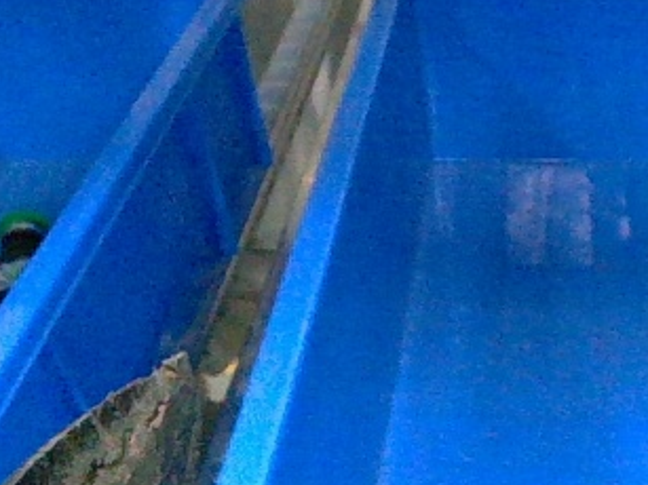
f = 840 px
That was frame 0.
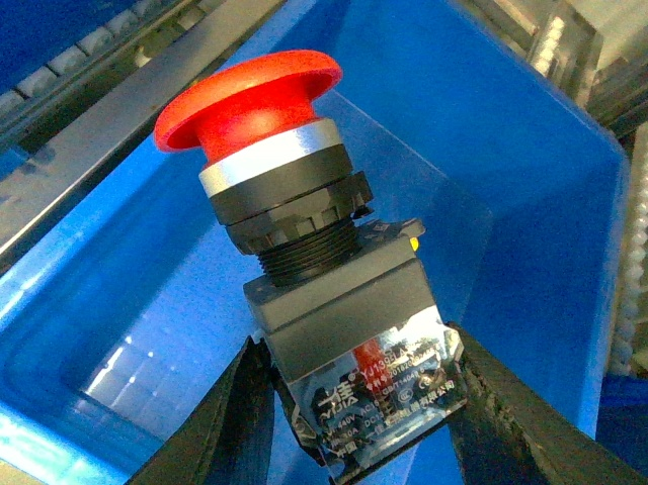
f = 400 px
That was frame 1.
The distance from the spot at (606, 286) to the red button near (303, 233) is 35 centimetres.
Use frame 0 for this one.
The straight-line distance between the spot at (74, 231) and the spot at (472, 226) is 32 centimetres.
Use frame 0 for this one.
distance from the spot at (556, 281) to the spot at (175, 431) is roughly 51 centimetres
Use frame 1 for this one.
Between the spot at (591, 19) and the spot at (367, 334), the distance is 103 centimetres.
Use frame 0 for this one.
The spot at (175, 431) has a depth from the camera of 10 centimetres.
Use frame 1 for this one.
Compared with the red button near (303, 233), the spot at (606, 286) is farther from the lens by 26 centimetres.
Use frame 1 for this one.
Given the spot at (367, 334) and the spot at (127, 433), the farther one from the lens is the spot at (127, 433).
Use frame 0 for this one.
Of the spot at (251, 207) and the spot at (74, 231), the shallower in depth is the spot at (74, 231).
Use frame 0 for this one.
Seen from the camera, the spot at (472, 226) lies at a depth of 63 centimetres.
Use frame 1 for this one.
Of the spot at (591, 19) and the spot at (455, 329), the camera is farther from the spot at (591, 19).
